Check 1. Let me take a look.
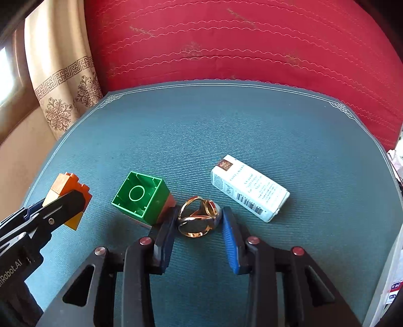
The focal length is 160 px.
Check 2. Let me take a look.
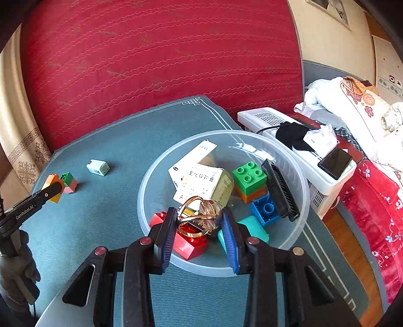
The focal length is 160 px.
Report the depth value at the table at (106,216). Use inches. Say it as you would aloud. nine inches
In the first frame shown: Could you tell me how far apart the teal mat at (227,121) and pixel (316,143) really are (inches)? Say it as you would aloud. five inches
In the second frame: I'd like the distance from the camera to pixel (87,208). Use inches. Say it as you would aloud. nine inches
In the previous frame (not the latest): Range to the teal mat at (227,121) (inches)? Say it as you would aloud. eight inches
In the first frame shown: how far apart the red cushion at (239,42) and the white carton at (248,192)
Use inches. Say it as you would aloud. seventeen inches
